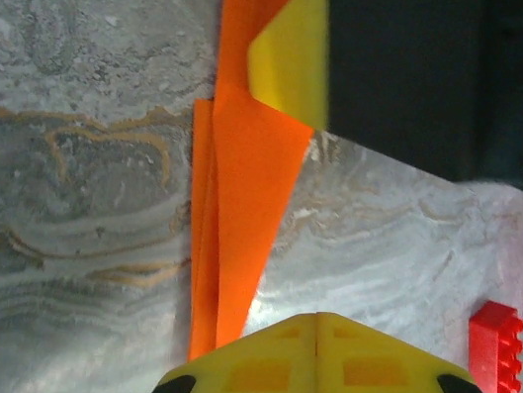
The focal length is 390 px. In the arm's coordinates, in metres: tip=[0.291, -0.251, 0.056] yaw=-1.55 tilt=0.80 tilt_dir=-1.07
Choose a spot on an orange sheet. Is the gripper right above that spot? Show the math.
Orange sheet: at (249, 147)
Going straight down, the gripper lands at: (230, 292)
Offset right in the picture ~ 0.008 m
Offset up in the picture ~ 0.046 m
Picture right, in the arm's axes = (cos(yaw), sin(yaw)) = (cos(-1.55), sin(-1.55)) = (0.021, -1.000)
Picture up, in the arm's axes = (-sin(yaw), cos(yaw)) = (1.000, 0.021)
Move = offset right * picture right + offset up * picture up = 0.008 * (0.021, -1.000) + 0.046 * (1.000, 0.021) = (0.046, -0.007) m
Target = tip + move = (0.291, -0.251) + (0.046, -0.007) = (0.337, -0.258) m
Length of the move = sqrt(0.046**2 + (-0.007)**2) = 0.047 m
Lined up (within 0.02 m)? 0.047 >= 0.02, so no
